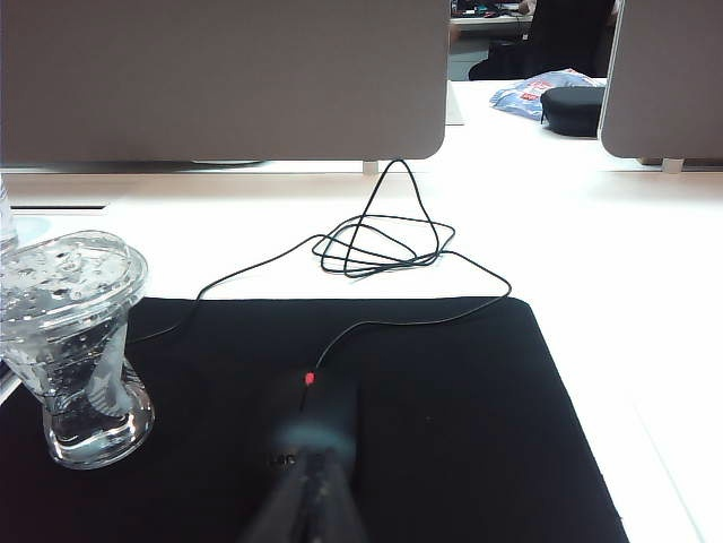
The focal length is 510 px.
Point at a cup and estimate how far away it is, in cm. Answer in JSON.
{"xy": [71, 287], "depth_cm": 24.7}
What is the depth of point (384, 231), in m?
0.553
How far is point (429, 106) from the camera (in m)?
0.659
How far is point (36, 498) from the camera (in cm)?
26.7
